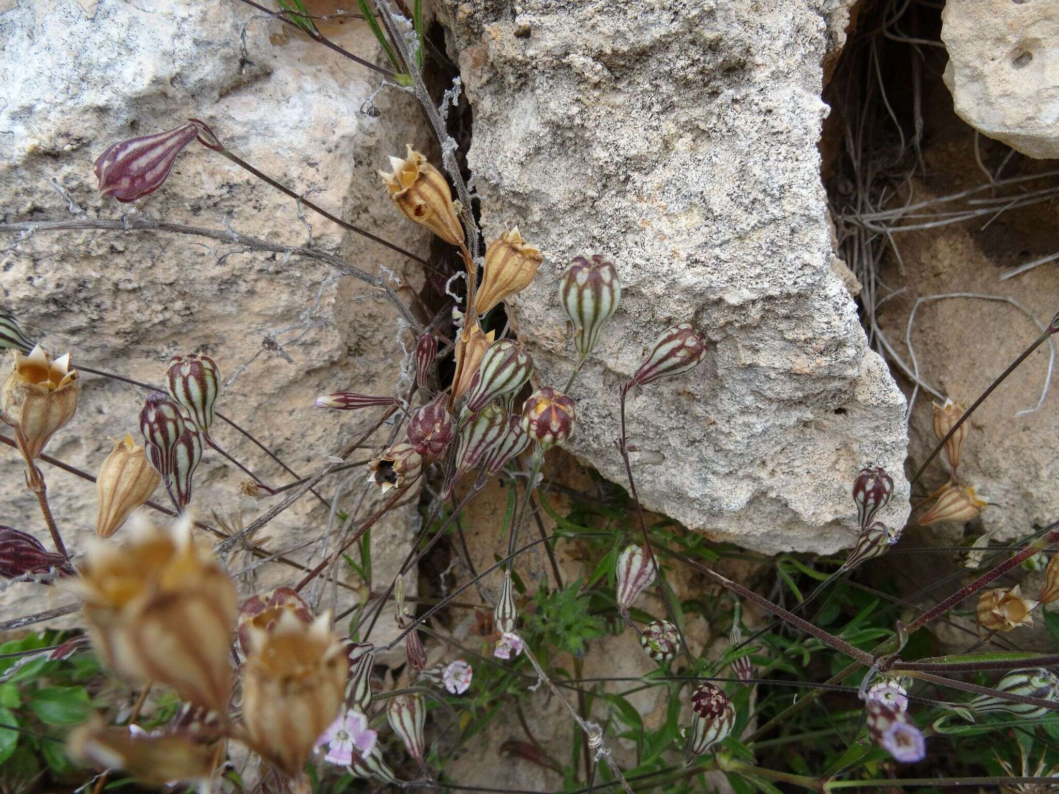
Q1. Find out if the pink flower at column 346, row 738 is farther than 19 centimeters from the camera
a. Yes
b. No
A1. b

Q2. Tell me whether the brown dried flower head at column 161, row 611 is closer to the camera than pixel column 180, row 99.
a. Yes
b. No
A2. a

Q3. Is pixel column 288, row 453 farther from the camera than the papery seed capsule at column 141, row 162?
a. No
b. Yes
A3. b

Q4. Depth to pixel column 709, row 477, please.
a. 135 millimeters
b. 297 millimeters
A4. a

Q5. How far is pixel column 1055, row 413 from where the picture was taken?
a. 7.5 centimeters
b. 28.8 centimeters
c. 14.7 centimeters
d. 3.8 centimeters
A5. c

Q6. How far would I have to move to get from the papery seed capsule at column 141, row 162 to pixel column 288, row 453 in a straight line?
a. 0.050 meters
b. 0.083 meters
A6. a

